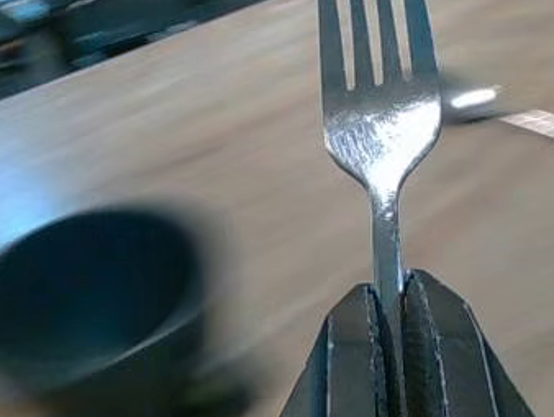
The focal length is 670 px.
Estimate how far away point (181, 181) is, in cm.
39.8
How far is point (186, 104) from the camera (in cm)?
49.3
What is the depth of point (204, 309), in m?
0.212
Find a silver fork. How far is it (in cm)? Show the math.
Location: (381, 125)
Edges: (323, 126), (439, 119)
Span in the image = √((439 - 323)² + (126 - 119)²) = 116 px
Real span ≈ 2.3 cm
Distance = focal length × real span / span in the image = 670 × 2.3 / 116 = 13.3 cm
